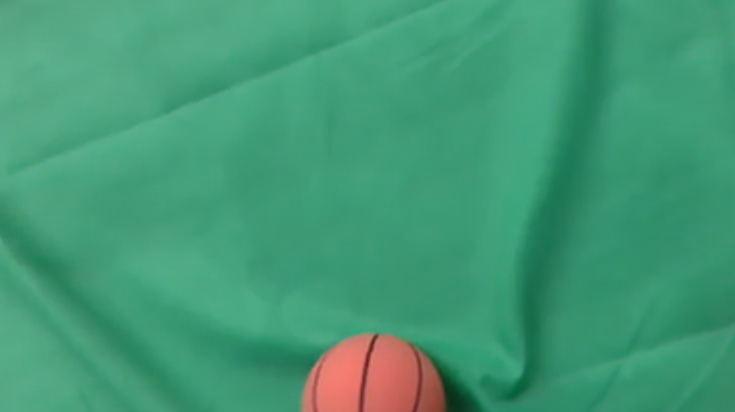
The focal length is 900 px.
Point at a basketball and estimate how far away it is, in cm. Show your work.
Pixel: (373, 387)
Edge pixels: (302, 398), (436, 372)
Size in pixels = √((436 - 302)² + (398 - 372)²) = 136 px
True size ≈ 5.6 cm
Depth = focal length · true size / size in pixels = 900 · 5.6 / 136 = 37.1 cm
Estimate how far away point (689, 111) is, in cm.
39.0
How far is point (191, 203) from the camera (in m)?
0.426
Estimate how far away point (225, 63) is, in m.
0.423
